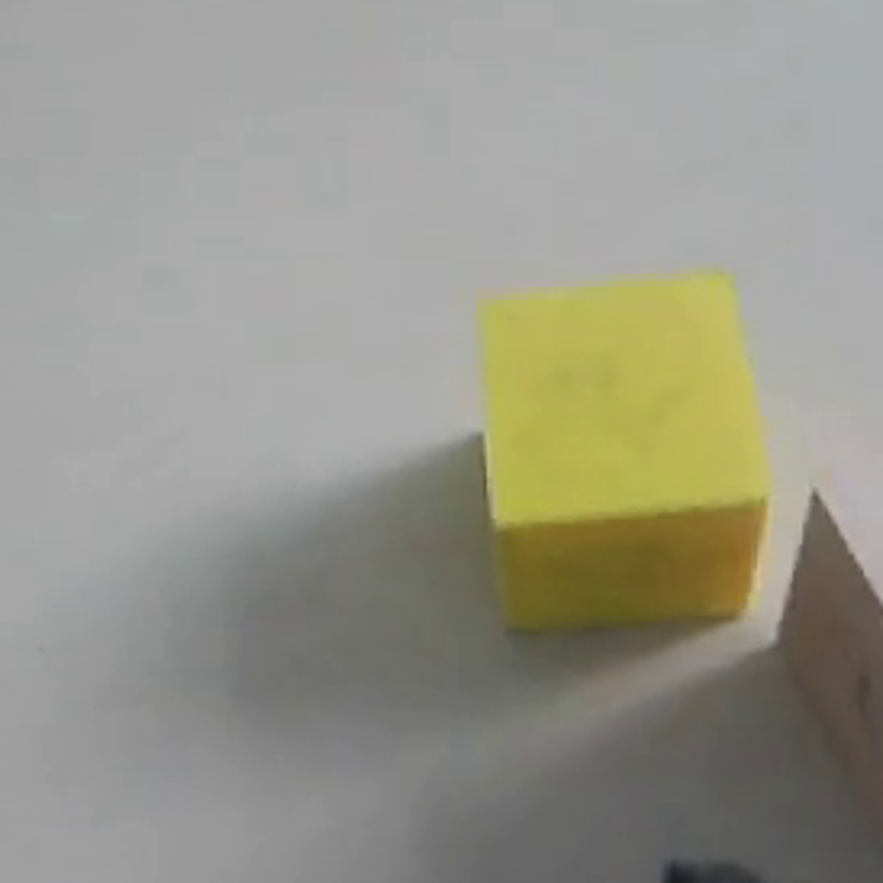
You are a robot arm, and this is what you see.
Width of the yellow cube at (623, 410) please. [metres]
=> 0.059 m
